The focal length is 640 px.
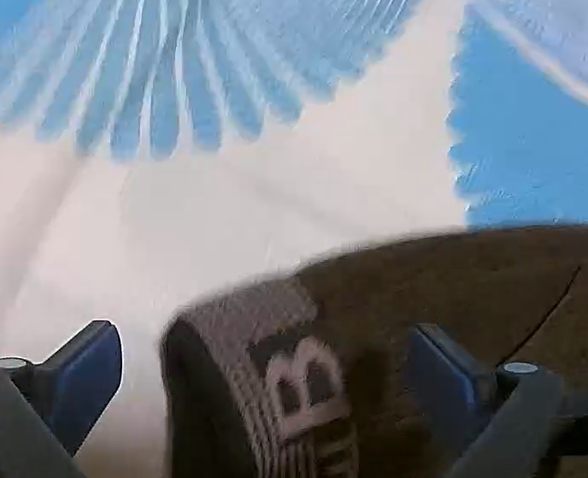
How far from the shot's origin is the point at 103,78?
0.747 ft

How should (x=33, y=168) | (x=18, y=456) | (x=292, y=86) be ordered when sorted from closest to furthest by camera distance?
(x=18, y=456), (x=33, y=168), (x=292, y=86)

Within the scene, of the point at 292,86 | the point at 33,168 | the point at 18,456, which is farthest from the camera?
the point at 292,86

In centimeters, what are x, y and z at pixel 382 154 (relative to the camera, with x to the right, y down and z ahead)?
(3.6, -3.4, 25.6)

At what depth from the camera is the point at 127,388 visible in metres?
0.195

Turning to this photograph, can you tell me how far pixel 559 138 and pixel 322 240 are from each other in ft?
0.472

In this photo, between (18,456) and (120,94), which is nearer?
(18,456)

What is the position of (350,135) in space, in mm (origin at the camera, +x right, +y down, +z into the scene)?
(23, -41, 254)

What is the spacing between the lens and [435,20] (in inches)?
11.53

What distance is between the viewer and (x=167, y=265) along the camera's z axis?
0.213 m

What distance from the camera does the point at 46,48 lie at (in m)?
0.224

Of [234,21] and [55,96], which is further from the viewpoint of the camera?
[234,21]

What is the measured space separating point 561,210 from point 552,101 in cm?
6.2

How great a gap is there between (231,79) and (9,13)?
3.69 inches

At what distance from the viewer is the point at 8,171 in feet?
0.670

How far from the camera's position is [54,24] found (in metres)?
0.228

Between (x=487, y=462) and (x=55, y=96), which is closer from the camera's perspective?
(x=487, y=462)

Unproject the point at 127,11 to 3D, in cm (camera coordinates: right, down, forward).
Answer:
(-6.7, -9.1, 24.1)

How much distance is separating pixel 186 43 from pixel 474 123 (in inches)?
5.21

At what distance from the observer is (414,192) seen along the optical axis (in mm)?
255

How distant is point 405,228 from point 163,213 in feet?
0.306

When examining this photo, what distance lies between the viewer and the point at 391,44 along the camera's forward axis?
278 millimetres

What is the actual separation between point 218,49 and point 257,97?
2.6 centimetres
